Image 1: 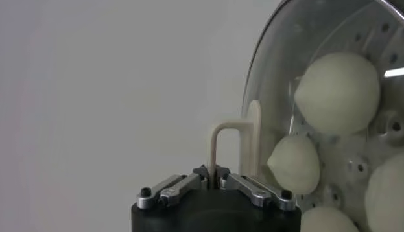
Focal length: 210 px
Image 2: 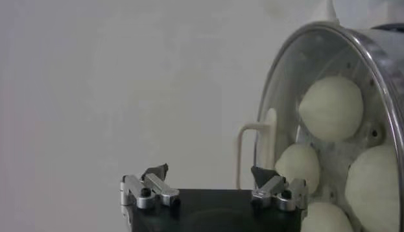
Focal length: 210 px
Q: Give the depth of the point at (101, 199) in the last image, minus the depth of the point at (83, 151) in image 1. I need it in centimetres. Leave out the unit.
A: 8.4
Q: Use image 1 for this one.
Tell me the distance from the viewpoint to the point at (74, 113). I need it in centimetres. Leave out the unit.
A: 45.5
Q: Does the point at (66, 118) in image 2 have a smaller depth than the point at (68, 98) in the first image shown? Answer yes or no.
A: No.
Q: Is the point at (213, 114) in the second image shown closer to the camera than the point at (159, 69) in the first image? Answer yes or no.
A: No.
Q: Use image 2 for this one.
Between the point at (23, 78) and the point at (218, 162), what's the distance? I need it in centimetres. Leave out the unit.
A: 53.5
